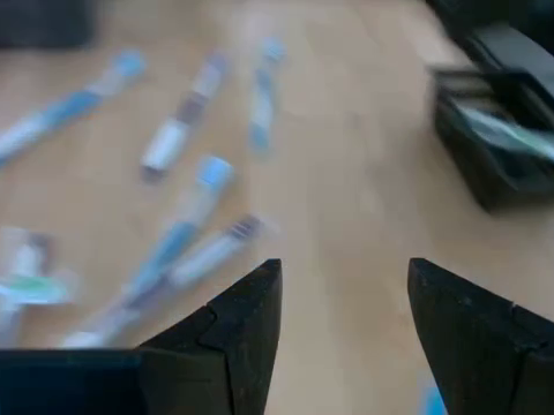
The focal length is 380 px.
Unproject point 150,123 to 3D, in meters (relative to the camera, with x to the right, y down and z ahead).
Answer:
(-0.116, -0.078, 0.358)

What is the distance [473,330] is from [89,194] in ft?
0.987

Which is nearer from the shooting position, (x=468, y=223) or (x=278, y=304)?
(x=278, y=304)

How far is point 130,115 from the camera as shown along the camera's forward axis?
36.4cm

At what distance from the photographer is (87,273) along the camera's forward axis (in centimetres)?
26.2

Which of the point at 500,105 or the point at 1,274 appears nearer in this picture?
the point at 1,274

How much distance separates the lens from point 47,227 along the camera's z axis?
28.4cm

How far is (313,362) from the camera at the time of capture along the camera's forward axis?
229 millimetres

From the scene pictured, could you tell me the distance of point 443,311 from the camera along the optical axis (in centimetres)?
8.0

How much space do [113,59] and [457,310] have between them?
1.467 ft

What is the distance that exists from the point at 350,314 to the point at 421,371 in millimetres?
57

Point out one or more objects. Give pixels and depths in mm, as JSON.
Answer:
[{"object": "loose toothbrushes", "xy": [180, 235], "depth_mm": 281}]

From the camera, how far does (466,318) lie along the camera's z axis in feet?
0.230

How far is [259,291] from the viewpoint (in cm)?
8.1

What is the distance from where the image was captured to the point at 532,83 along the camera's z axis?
34.8 centimetres

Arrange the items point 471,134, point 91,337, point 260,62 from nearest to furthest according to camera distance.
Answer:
point 91,337, point 471,134, point 260,62

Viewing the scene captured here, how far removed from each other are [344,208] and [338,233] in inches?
1.04

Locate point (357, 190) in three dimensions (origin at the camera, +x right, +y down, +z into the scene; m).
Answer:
(0.070, -0.014, 0.319)
